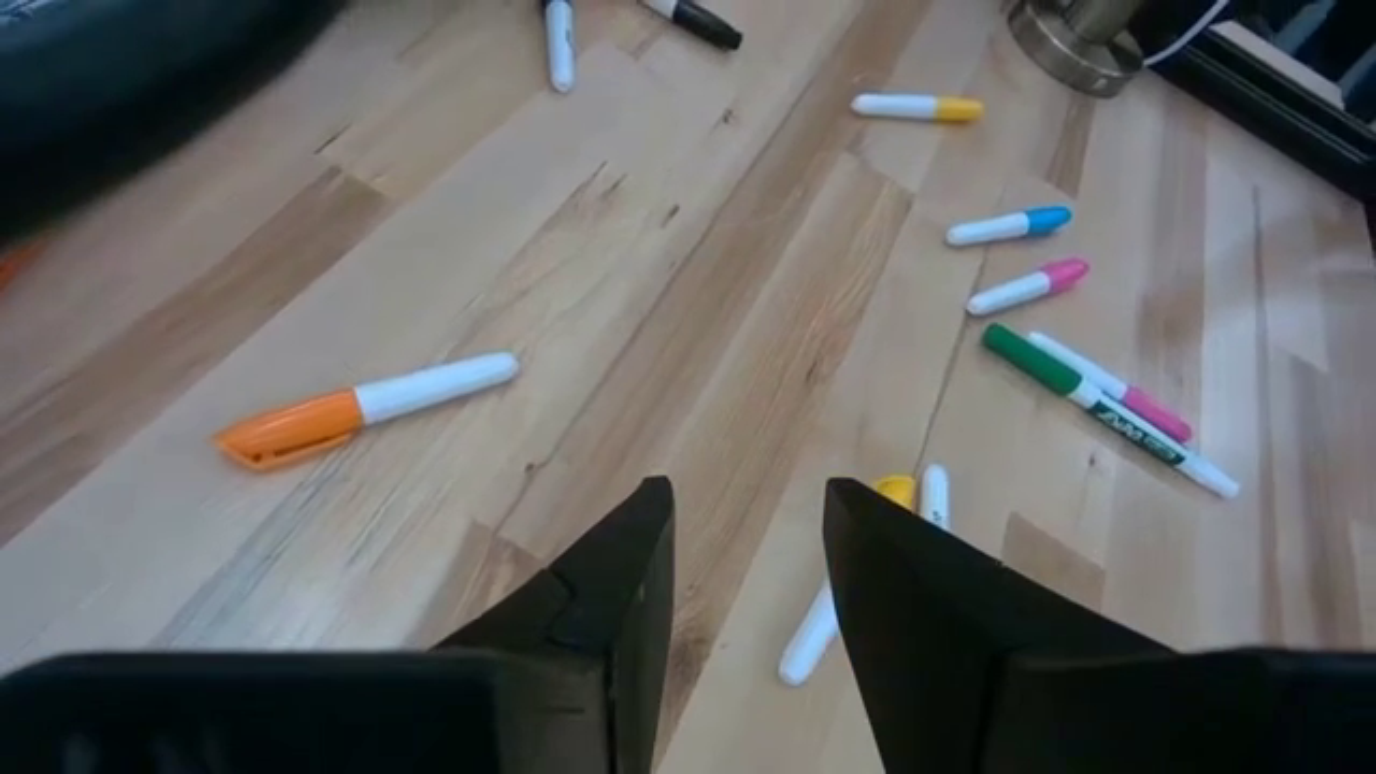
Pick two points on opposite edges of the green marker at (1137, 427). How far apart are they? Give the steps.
Real size ≈ 13.8 cm
Edges: (985, 329), (1236, 492)
Size in the image = √((1236 - 985)² + (492 - 329)²) = 299 px
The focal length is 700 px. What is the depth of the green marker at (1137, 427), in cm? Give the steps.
Distance from the camera = focal length × real size / size in the image = 700 × 13.8 / 299 = 32.3 cm
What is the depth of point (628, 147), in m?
0.313
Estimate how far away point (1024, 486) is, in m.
0.289
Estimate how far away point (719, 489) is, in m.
0.245
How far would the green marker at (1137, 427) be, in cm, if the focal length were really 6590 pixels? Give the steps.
Distance from the camera = focal length × real size / size in the image = 6590 × 13.8 / 299 = 304.2 cm
